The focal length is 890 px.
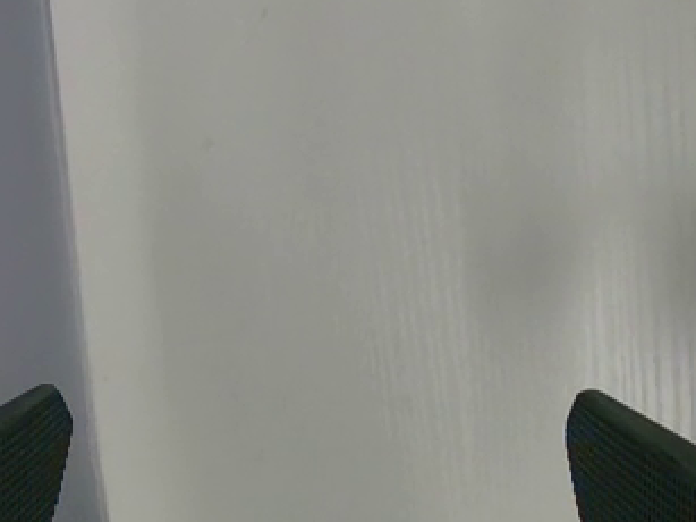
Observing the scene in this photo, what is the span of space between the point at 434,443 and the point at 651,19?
156 mm

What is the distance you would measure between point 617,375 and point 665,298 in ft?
0.095

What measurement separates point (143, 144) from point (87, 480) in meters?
0.168

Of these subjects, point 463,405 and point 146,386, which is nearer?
point 463,405

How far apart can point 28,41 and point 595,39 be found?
0.263 meters

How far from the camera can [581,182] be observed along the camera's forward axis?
11.04 inches

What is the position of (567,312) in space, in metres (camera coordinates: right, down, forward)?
(0.071, 0.017, 0.287)

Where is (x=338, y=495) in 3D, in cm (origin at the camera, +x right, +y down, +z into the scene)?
(-0.4, 8.9, 33.4)

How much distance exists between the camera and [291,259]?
0.329 metres

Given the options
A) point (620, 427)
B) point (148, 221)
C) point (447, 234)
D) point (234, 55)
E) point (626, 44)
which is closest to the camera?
point (620, 427)

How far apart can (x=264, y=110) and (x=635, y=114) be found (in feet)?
0.431

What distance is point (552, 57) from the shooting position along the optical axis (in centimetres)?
28.0

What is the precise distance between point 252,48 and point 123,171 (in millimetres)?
77

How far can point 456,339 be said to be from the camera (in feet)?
1.001

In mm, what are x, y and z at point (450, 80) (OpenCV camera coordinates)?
(33, -59, 295)

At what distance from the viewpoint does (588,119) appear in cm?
27.7

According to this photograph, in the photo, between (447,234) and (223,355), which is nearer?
(447,234)

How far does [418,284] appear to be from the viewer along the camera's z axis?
309mm

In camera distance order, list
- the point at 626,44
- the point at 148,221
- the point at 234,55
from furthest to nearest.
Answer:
the point at 148,221 → the point at 234,55 → the point at 626,44

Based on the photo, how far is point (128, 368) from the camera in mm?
371

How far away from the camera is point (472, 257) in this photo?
0.299m

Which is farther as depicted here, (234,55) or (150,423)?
(150,423)

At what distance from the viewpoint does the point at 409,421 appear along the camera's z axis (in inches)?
12.46
